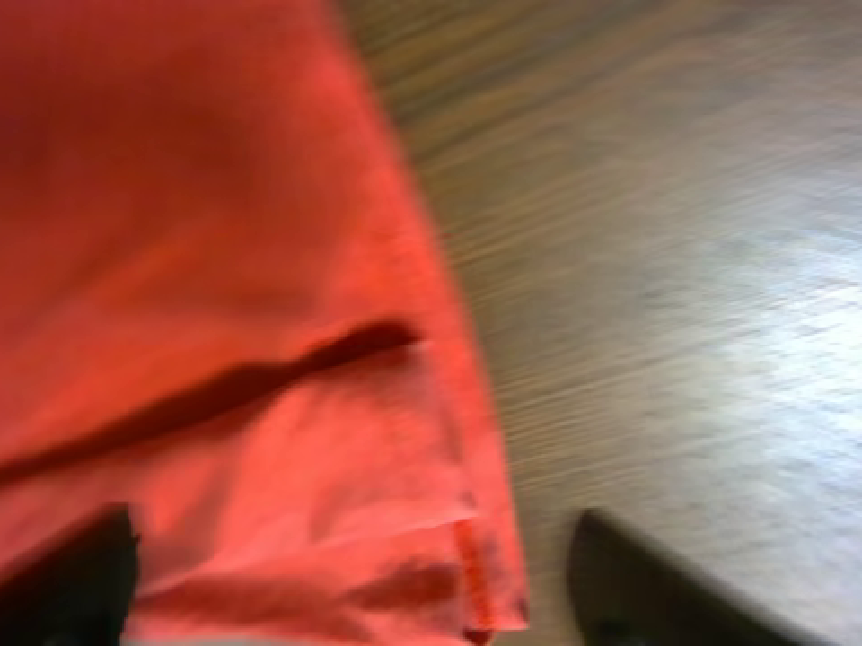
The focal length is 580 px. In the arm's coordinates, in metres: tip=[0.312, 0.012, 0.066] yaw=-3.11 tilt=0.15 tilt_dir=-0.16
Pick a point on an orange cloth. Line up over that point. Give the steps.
Orange cloth: at (119, 304)
Going straight down, the gripper lands at: (392, 340)
Gap right in the picture ~ -0.081 m
Gap up in the picture ~ 0.007 m
Picture right, in the arm's axes = (cos(yaw), sin(yaw)) = (cos(-3.11), sin(-3.11)) = (-1.000, -0.032)
Picture up, in the arm's axes = (-sin(yaw), cos(yaw)) = (0.032, -1.000)
Move = gap right * picture right + gap up * picture up = -0.081 * (-1.000, -0.032) + 0.007 * (0.032, -1.000) = (0.081, -0.004) m
Target = tip + move = (0.312, 0.012) + (0.081, -0.004) = (0.393, 0.008) m
Distance to move = sqrt(0.081**2 + (-0.004)**2) = 0.081 m
Already lined up (within 0.02 m)? 0.081 >= 0.02, so no
